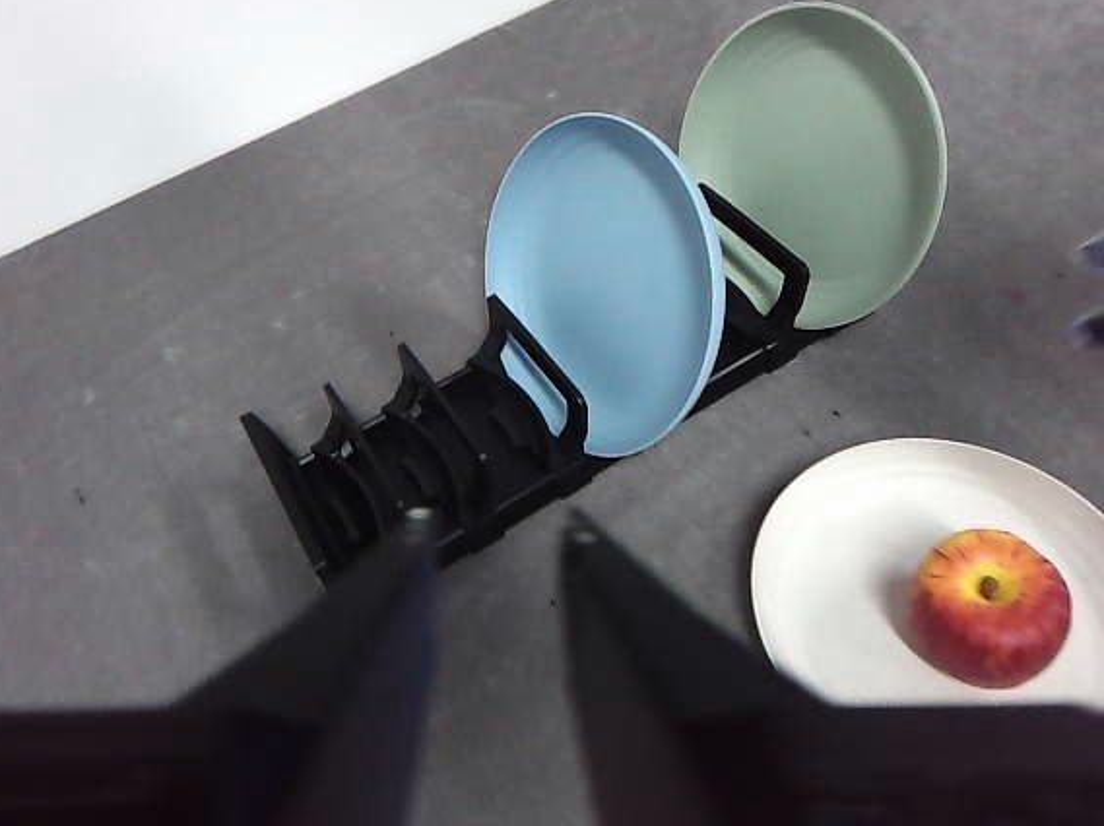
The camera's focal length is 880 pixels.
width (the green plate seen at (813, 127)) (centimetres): 14.1
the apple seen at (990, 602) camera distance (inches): 16.3
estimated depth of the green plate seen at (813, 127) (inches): 21.7
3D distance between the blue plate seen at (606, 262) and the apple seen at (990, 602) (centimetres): 26.5
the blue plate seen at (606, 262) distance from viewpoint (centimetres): 52.9
